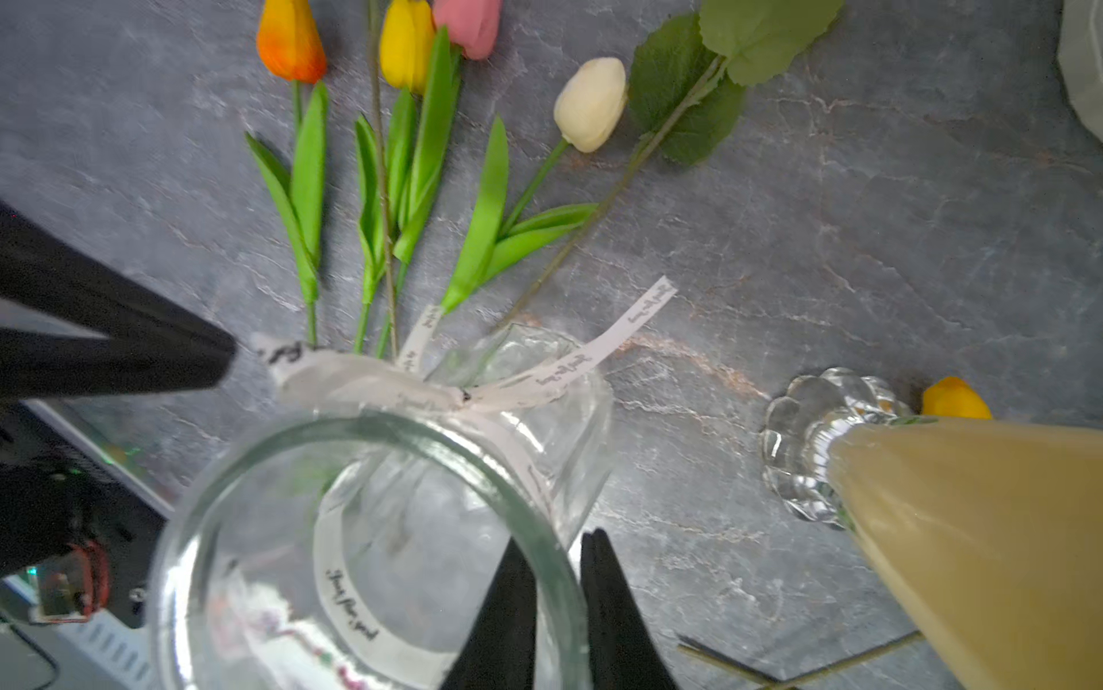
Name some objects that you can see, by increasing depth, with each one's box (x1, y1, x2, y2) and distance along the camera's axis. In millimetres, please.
- white tulip: [554, 57, 627, 153], 213 mm
- yellow tulip: [922, 377, 993, 420], 215 mm
- yellow tulip: [380, 0, 436, 95], 216 mm
- green leaf stem: [394, 27, 460, 264], 225 mm
- orange tulip: [257, 0, 326, 84], 227 mm
- green leaf stem: [385, 89, 418, 227], 232 mm
- green leaf stem: [441, 116, 509, 311], 235 mm
- green leaf stem: [290, 82, 328, 270], 243 mm
- green leaf stem: [504, 203, 597, 237], 244 mm
- green leaf stem: [245, 133, 318, 302], 249 mm

